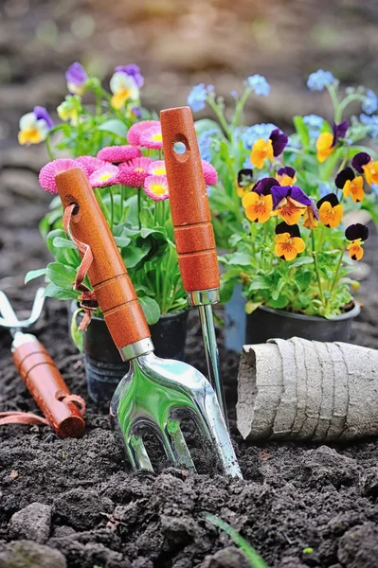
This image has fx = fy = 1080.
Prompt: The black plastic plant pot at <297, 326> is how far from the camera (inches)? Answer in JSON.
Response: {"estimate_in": 38.9}

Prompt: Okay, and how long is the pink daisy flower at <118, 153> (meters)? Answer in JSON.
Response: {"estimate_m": 0.037}

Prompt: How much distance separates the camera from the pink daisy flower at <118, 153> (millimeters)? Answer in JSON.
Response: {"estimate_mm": 922}

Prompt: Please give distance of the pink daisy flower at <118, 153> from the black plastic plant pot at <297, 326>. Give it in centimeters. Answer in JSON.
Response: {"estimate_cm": 22.9}

